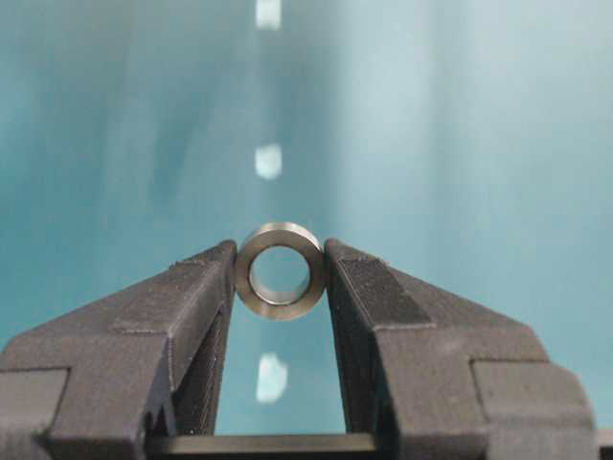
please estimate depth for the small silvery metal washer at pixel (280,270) Around 21.9 centimetres
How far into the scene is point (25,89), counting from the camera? Around 23.6 centimetres
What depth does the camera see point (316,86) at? Around 24.5 centimetres
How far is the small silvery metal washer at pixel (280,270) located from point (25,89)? Around 12.2 centimetres
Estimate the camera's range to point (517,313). Around 21.8 centimetres
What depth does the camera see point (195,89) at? Around 24.2 centimetres
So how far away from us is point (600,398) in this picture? Around 20.9 centimetres
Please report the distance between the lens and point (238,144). Around 23.4 centimetres
